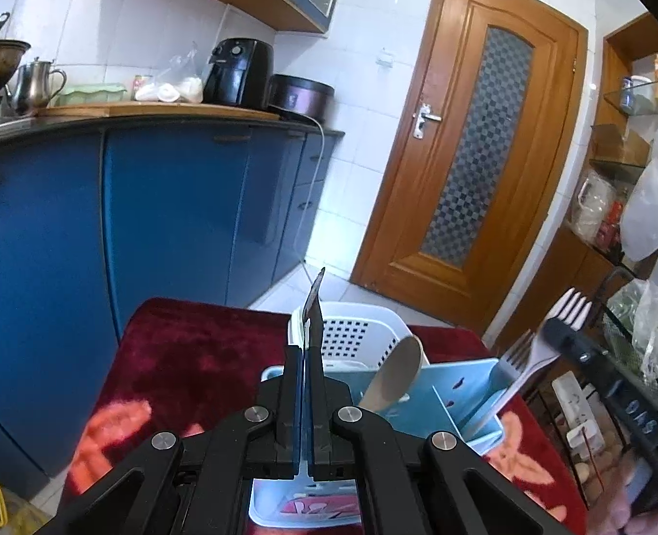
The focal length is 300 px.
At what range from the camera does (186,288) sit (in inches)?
30.56

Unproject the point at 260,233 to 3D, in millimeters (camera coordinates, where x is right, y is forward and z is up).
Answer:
(-255, 1103, 129)

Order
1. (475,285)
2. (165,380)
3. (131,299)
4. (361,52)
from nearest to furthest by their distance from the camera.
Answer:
1. (165,380)
2. (131,299)
3. (361,52)
4. (475,285)

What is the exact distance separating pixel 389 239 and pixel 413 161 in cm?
42.2

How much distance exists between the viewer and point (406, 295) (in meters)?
1.622

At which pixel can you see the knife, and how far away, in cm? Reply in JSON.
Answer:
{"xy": [313, 313], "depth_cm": 12.6}

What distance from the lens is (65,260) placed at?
36.9 cm

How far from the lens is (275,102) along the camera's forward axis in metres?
1.198

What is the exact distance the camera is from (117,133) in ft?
1.254

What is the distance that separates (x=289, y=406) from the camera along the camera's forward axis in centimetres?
8.2

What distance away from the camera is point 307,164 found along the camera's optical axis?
1.238m

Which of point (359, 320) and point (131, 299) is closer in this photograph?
point (359, 320)

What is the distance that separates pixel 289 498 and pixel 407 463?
0.114 meters

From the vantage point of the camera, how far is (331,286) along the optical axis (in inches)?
64.75

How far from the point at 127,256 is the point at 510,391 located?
0.662 m

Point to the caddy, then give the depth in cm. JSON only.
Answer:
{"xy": [467, 395], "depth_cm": 22.6}

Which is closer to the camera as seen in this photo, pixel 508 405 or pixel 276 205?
pixel 508 405

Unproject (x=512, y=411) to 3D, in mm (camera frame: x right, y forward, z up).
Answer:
(281, 350, -211)

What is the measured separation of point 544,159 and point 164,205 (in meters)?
1.591
